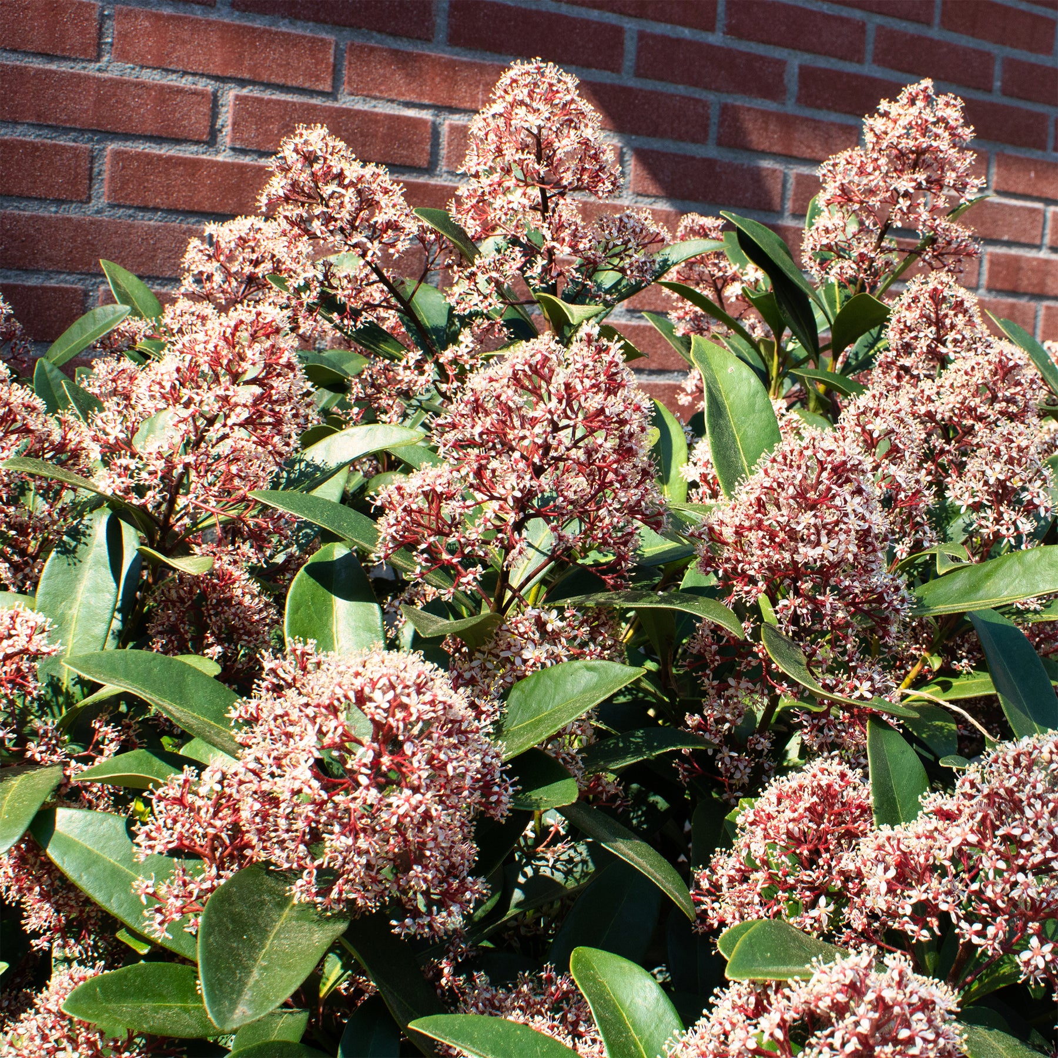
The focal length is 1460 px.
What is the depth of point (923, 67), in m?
1.690
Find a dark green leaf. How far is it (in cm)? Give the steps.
Location: (168, 691)
Opposite edges: (77, 655), (240, 748)
Apparent size = sqrt((240 - 77)**2 + (748 - 655)**2) = 188 px
True size ~ 8.3 cm
Depth = focal length * true size / apparent size = 1460 * 8.3 / 188 = 64.5 cm
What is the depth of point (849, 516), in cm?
66.1
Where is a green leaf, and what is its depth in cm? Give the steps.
Location: (666, 602)
Opposite edges: (563, 600), (740, 621)
Apparent size = sqrt((740 - 563)**2 + (621 - 600)**2) = 178 px
True size ~ 8.3 cm
Depth = focal length * true size / apparent size = 1460 * 8.3 / 178 = 68.1 cm
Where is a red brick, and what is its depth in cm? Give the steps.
Location: (223, 47)
Opposite edges: (116, 33), (333, 64)
Apparent size = sqrt((333 - 116)**2 + (64 - 33)**2) = 219 px
True size ~ 19.9 cm
Depth = focal length * true size / apparent size = 1460 * 19.9 / 219 = 132.7 cm
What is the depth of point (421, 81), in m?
1.412
